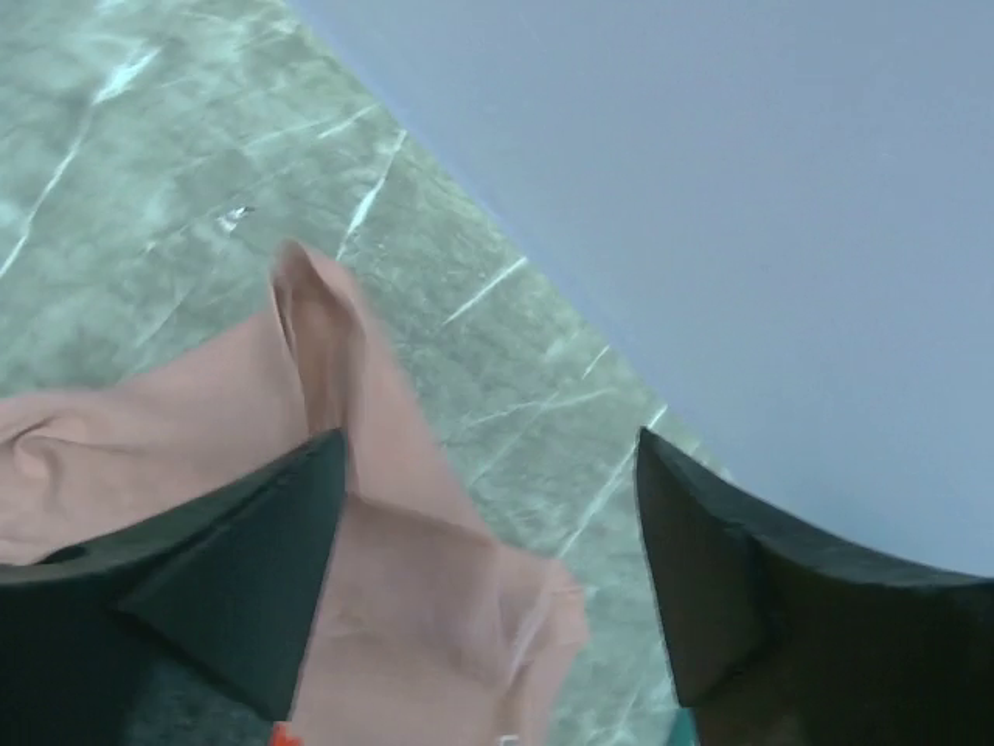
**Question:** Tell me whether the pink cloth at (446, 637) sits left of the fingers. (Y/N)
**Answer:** Y

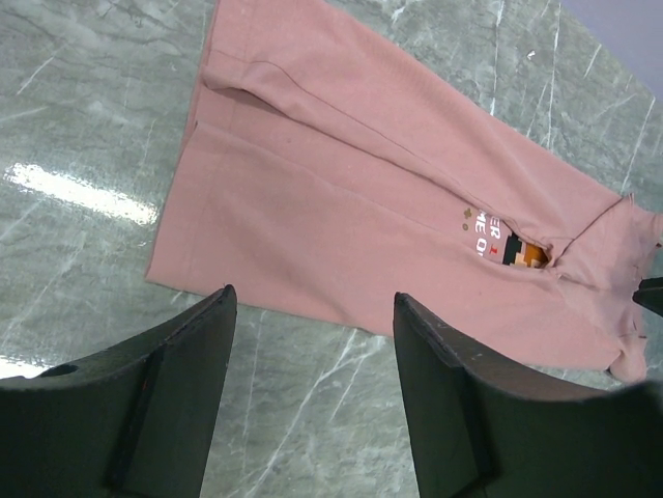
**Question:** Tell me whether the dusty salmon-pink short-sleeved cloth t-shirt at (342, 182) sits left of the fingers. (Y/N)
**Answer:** N

